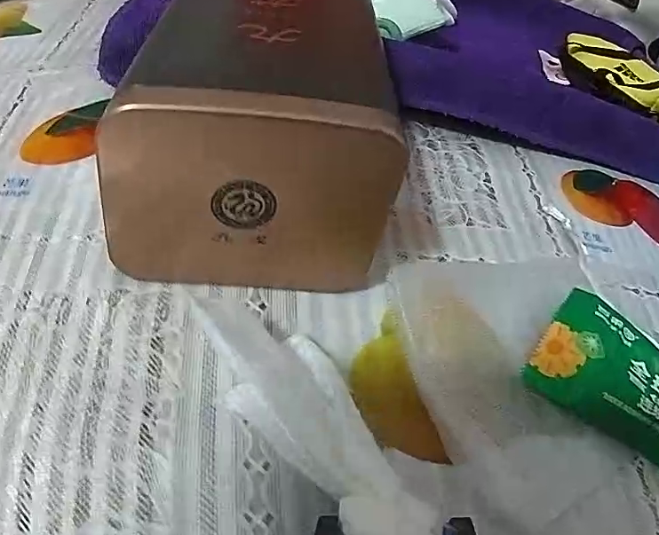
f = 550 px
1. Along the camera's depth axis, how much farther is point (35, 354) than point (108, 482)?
0.8 inches
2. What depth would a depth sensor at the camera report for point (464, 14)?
15.1 inches
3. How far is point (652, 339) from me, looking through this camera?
7.6 inches
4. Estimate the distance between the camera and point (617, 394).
6.1 inches
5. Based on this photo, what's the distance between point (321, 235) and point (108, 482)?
3.4 inches
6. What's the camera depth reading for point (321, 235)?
6.2 inches
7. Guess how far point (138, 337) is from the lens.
5.9 inches
